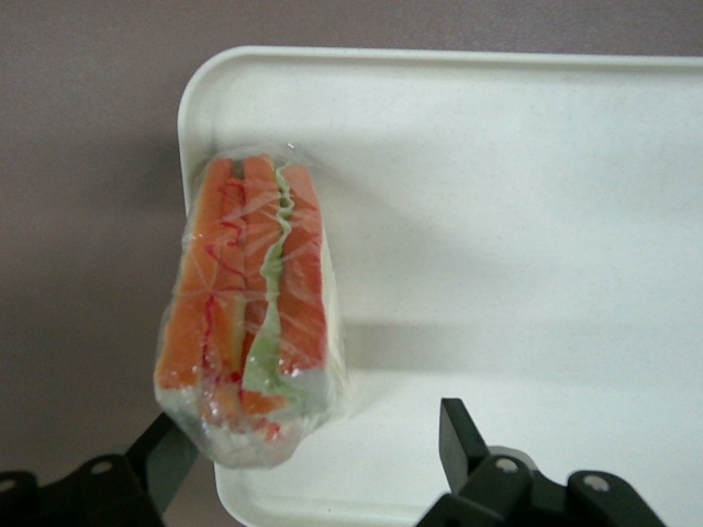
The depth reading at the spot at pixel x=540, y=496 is 100 millimeters.
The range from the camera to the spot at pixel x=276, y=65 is 182 millimeters.
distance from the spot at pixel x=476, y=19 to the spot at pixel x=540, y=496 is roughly 171 millimeters
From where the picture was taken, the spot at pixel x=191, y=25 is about 179 millimeters away.
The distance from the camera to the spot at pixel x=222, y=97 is 187 millimeters.
